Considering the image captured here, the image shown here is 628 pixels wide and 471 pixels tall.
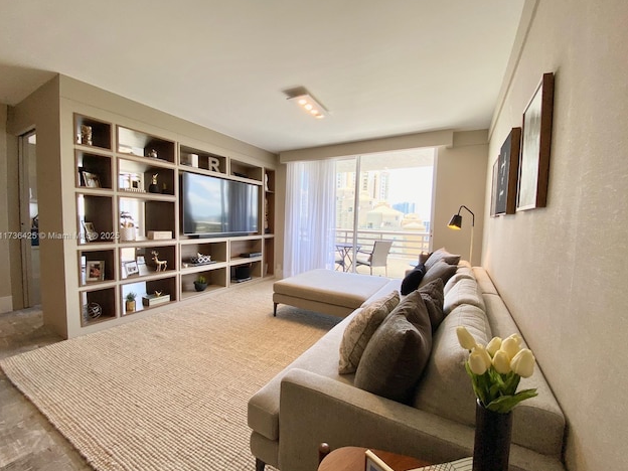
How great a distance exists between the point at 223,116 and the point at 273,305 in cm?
242

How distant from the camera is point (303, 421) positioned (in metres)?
1.03

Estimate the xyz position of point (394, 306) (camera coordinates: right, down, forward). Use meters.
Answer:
(0.42, 0.37, 1.39)

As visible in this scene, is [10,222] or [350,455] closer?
[350,455]

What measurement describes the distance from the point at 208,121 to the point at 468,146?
135 inches

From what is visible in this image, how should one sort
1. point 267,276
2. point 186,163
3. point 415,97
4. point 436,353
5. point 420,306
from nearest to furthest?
point 436,353, point 420,306, point 415,97, point 186,163, point 267,276

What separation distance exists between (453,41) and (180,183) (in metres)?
3.22

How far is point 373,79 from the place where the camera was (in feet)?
7.53

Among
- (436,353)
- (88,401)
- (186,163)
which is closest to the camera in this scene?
(436,353)

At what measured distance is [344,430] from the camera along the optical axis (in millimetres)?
944

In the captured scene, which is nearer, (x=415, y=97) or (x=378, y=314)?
(x=378, y=314)

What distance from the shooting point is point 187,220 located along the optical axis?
3.47m

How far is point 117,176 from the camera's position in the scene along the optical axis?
274cm

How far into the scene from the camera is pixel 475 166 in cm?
353

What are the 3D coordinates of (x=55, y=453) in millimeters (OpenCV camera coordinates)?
(-1293, 1091, 1322)

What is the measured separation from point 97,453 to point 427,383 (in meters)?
1.63

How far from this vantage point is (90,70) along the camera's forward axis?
2.26m

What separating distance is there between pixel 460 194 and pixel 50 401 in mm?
4442

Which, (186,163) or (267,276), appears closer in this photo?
(186,163)

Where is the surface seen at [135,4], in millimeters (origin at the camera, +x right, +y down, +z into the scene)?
(-1041, -1346, 1550)

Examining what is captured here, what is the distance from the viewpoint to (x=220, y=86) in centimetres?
249

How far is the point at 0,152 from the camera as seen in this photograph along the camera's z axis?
9.70 ft

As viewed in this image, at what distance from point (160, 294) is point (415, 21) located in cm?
367
